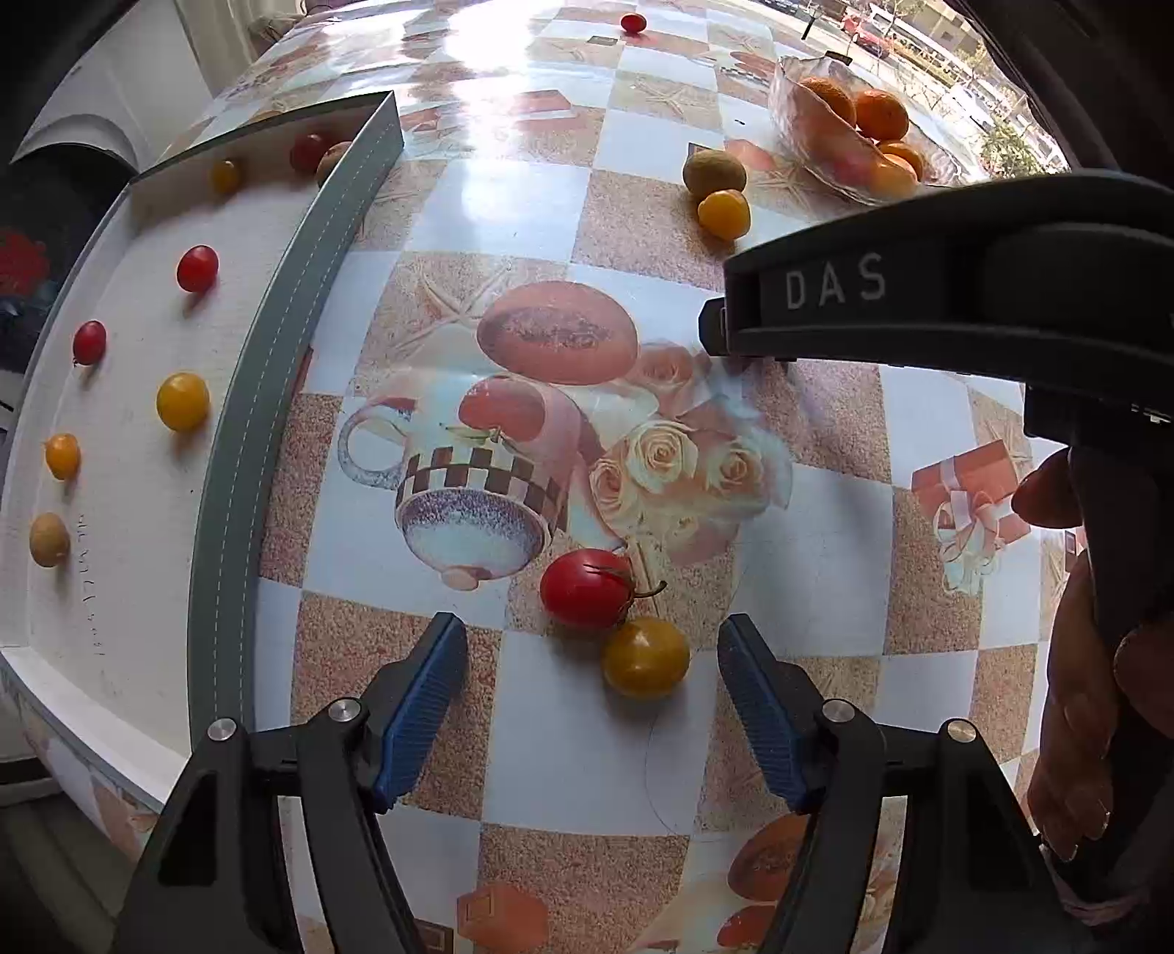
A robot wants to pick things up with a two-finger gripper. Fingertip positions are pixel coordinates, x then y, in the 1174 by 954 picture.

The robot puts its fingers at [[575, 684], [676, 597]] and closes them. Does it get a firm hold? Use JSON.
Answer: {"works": true}

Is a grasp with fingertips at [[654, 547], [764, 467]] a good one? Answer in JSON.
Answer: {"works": false, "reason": "misses"}

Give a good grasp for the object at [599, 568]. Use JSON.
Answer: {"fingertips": [[550, 675], [671, 571]]}

